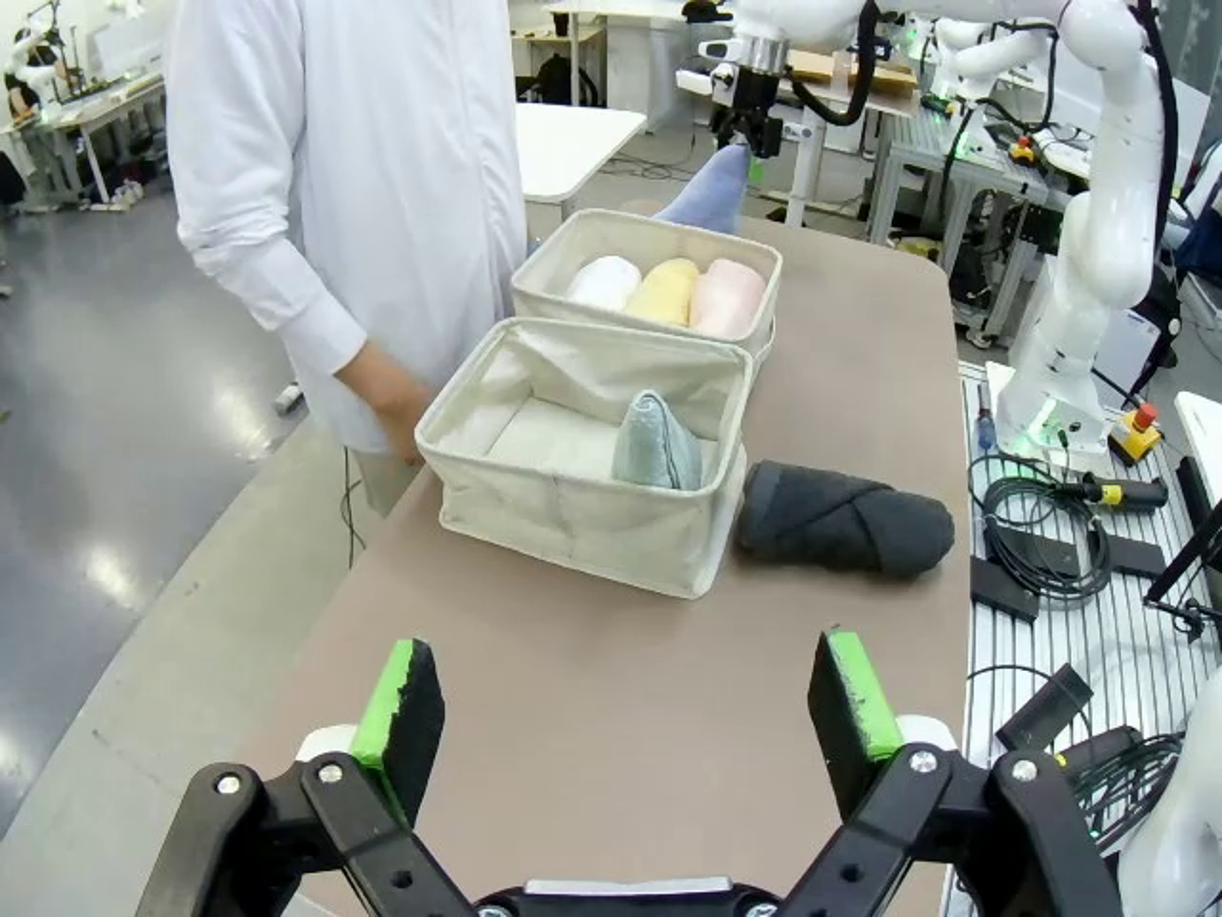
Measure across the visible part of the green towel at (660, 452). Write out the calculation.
Physical size: about 6.4 cm
Edges: (654, 485), (670, 408)
Size in the image = sqrt((670 - 654)^2 + (485 - 408)^2) = 79 px
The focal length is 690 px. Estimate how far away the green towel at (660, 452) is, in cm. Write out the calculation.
Depth = focal length * physical size / size in the image = 690 * 6.4 / 79 = 55.9 cm
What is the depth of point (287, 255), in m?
0.629
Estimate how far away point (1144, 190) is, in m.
0.642
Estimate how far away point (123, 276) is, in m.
2.871
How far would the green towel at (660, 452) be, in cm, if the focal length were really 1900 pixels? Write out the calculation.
Depth = focal length * physical size / size in the image = 1900 * 6.4 / 79 = 153.9 cm
